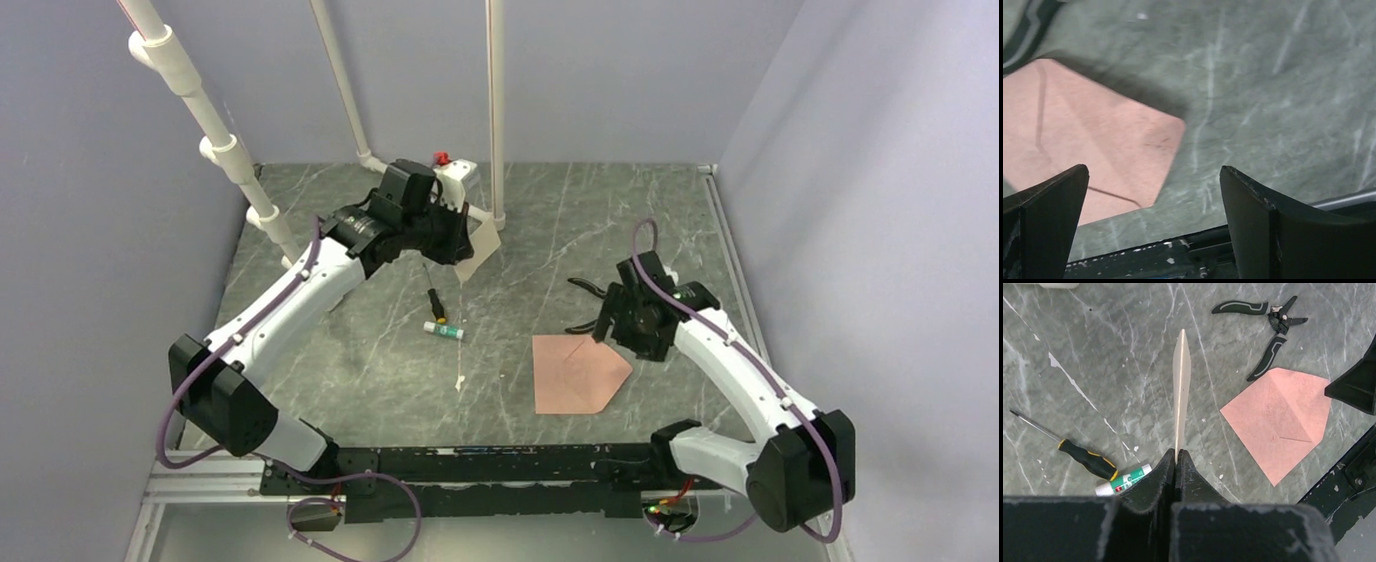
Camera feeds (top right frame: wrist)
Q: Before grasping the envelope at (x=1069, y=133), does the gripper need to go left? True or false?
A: True.
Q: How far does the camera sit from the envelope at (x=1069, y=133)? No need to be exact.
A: 9 in.
